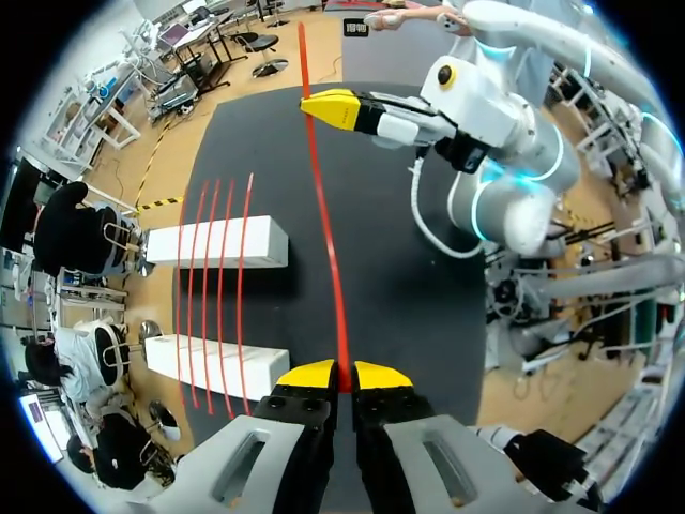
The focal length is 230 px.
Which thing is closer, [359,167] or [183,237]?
[183,237]

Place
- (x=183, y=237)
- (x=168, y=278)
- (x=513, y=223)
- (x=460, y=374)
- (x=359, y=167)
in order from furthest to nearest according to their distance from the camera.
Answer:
(x=168, y=278) → (x=359, y=167) → (x=460, y=374) → (x=183, y=237) → (x=513, y=223)

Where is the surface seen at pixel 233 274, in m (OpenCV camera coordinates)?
(-0.230, 0.020, 0.419)

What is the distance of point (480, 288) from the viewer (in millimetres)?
409

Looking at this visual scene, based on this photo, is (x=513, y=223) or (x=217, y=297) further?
(x=217, y=297)

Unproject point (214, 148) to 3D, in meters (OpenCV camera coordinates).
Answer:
(-0.357, -0.312, 0.473)

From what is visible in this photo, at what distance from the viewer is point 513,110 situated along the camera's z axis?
5.40 inches

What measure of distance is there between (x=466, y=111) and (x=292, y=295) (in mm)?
385

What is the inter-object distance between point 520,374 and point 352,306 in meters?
1.48

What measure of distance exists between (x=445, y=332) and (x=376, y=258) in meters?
0.20

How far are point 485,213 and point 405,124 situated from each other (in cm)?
22.4

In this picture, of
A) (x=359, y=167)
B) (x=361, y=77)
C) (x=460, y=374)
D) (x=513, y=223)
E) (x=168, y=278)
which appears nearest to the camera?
(x=513, y=223)

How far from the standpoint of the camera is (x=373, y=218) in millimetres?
433

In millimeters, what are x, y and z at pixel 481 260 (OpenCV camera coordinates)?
(279, -8, 418)

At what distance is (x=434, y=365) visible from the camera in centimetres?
38.6

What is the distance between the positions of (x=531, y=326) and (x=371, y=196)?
40.65 inches

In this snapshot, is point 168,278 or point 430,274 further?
point 168,278

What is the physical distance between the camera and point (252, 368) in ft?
0.93

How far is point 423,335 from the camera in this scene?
1.299 feet

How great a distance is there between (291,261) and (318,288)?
7.2cm

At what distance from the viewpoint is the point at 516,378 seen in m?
1.06

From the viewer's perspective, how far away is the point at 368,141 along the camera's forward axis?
46.4 cm

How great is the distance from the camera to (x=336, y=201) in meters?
0.44
